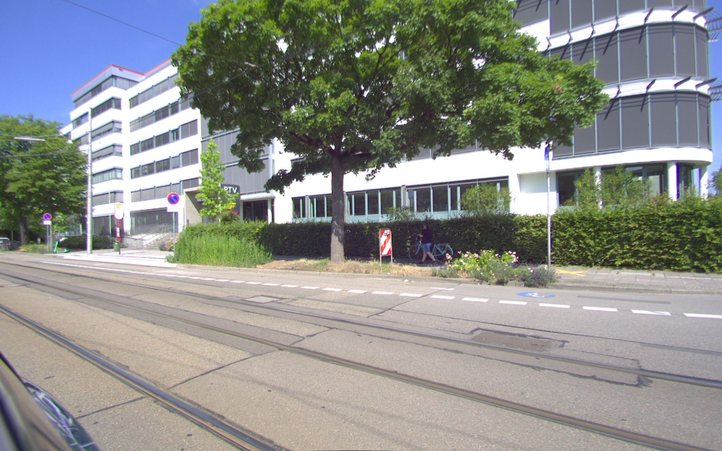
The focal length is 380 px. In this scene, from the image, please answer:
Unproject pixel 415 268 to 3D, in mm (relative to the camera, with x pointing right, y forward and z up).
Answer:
(1912, 11905, -1382)

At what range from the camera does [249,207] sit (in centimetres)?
3706

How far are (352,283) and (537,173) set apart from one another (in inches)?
586

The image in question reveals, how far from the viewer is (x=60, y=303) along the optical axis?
8.04m

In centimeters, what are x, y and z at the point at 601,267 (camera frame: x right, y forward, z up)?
(725, 1106, -125)

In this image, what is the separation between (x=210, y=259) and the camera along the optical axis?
16.4 m

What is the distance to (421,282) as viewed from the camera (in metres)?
10.0

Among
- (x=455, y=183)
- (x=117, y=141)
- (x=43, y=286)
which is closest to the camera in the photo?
(x=43, y=286)

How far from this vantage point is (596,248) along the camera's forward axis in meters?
11.4

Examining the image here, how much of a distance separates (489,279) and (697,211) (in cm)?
586

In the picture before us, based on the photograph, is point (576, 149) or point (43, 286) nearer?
point (43, 286)

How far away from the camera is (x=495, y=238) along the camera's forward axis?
43.5ft

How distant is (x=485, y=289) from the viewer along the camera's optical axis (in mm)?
8615

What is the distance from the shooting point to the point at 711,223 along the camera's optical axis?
32.0 feet

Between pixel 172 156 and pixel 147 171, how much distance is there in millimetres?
6915

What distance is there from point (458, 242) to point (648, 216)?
5.70 meters

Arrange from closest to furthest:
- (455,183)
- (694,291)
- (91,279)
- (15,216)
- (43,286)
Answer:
(694,291) < (43,286) < (91,279) < (455,183) < (15,216)

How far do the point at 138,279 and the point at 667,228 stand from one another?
15546mm

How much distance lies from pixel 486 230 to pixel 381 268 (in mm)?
4387

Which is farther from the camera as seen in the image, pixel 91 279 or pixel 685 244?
pixel 91 279

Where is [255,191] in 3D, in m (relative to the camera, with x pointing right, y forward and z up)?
(-8.89, 33.40, 2.88)

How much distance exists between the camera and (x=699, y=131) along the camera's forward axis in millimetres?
16938

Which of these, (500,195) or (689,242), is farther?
(500,195)
